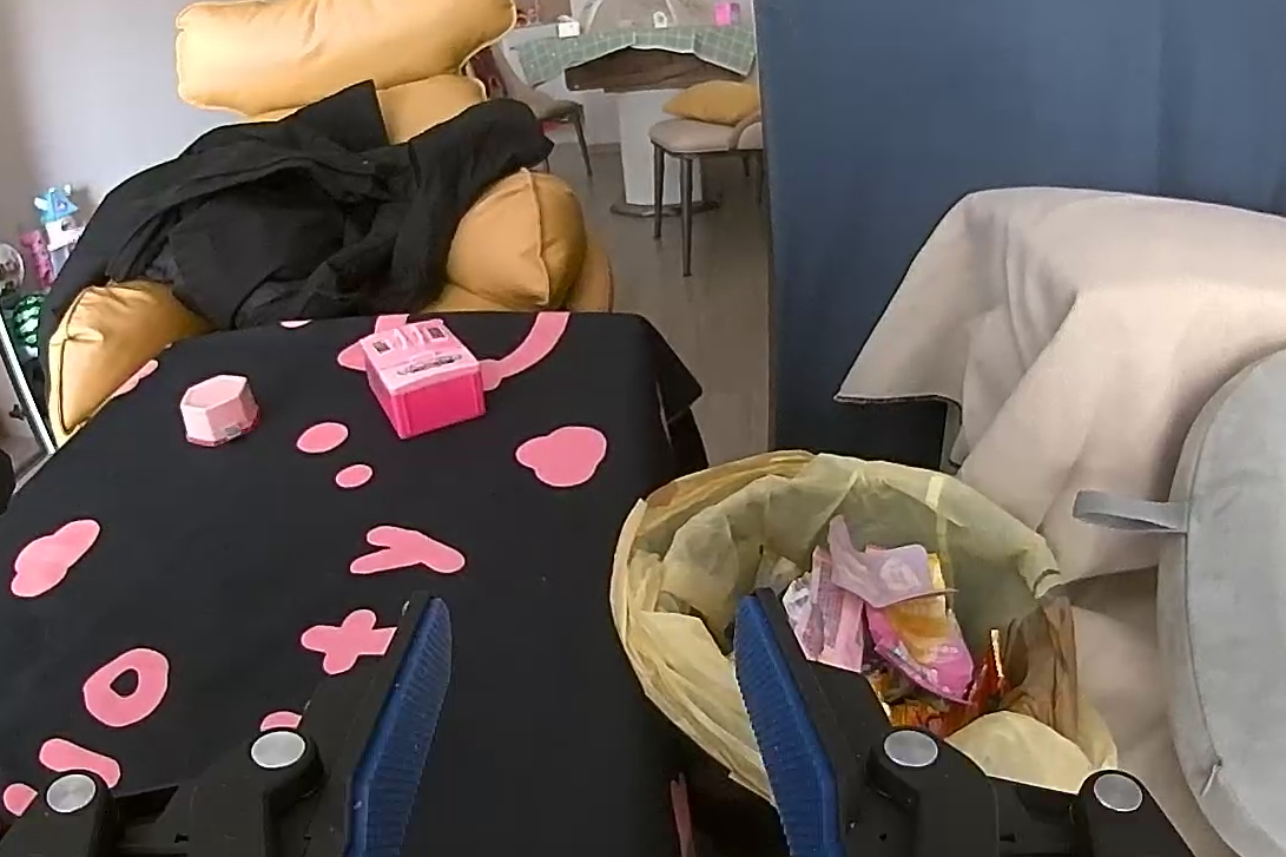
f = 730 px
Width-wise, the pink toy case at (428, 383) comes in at 8.1 centimeters.
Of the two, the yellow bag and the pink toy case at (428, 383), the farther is the pink toy case.
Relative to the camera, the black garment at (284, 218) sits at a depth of 83.6 centimeters.
